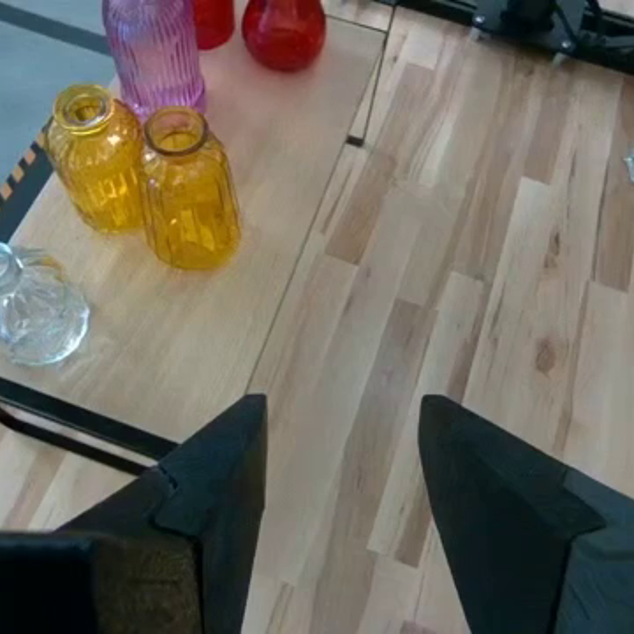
Question: Should the operator aim the camera further right or left to push the yellow vase at <94, 134> out of the frame sooner?
A) right B) left
Answer: A)

Question: Going to the yellow vase at <94, 134> after the red vase at <286, 44>, would the gripper head right or left?
A) left B) right
Answer: A)

